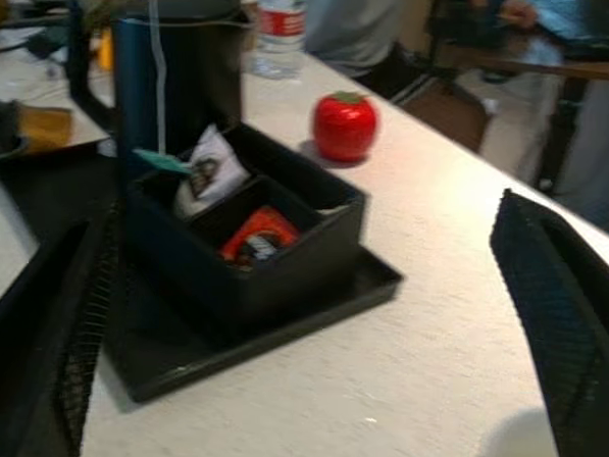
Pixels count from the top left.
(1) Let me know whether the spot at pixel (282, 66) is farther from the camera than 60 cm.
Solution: Yes
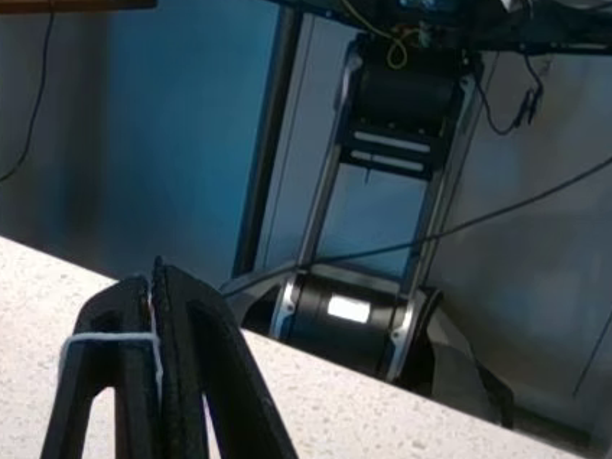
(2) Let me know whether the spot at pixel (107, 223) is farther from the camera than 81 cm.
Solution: Yes
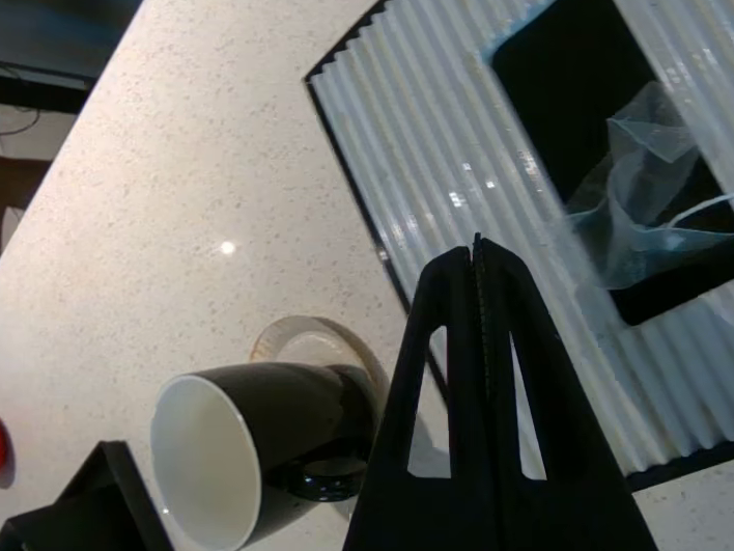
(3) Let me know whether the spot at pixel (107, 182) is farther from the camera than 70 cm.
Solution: No
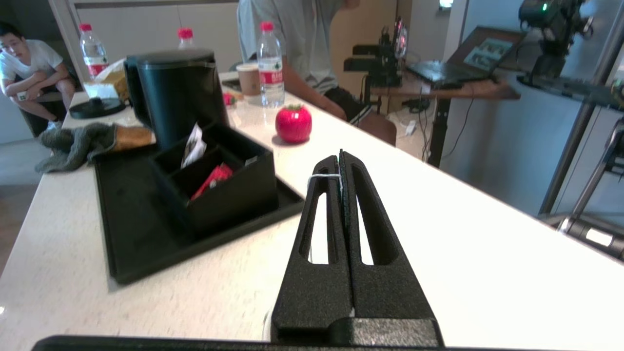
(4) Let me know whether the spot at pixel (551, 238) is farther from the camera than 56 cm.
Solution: No
